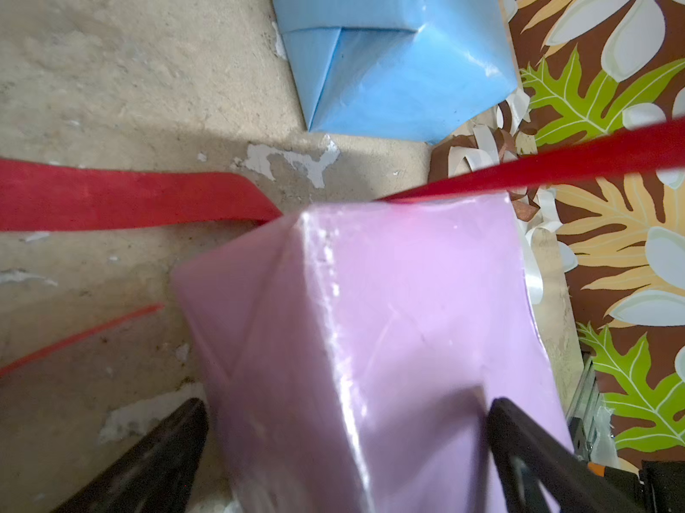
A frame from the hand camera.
Operator: How far into the scene is the table at column 114, row 278, counting from the camera?
[1] 1.9in
[2] 3.9in
Robot: 2
Operator: How much is the distance from the table at column 114, row 278 to the lilac box at column 387, row 311?
[1] 6.4in
[2] 3.6in
[3] 2.0in
Robot: 2
Operator: Please compute the straight-line distance between the spot at column 303, row 134 and the spot at column 632, row 233.
[1] 25.0in
[2] 12.2in
[3] 50.9in
Robot: 1
